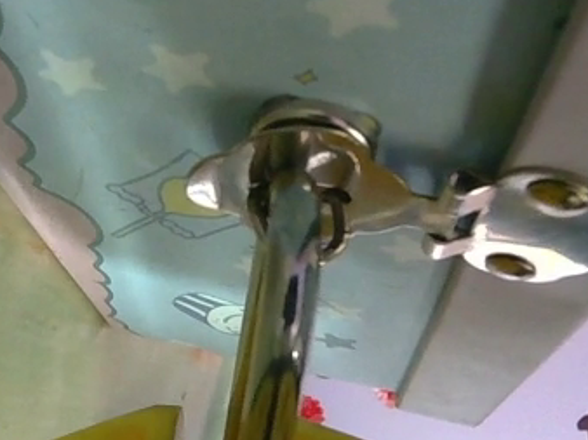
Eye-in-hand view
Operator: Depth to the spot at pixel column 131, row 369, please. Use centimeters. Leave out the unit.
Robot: 16.1
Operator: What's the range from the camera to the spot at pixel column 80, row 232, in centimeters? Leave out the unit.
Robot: 9.4
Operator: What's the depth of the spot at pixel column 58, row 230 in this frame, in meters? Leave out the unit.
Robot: 0.096
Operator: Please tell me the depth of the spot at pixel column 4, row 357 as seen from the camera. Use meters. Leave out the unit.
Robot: 0.098
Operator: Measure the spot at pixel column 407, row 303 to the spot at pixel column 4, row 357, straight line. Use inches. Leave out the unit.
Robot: 2.3
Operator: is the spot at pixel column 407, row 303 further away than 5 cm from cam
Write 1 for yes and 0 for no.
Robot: 1
